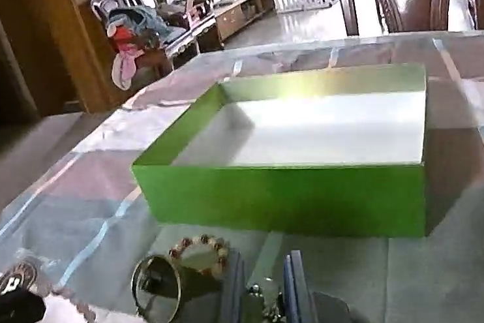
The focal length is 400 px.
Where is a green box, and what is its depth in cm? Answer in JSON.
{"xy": [299, 152], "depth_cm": 46.6}
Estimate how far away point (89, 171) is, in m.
0.57
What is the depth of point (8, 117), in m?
4.01
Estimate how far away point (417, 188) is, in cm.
28.0
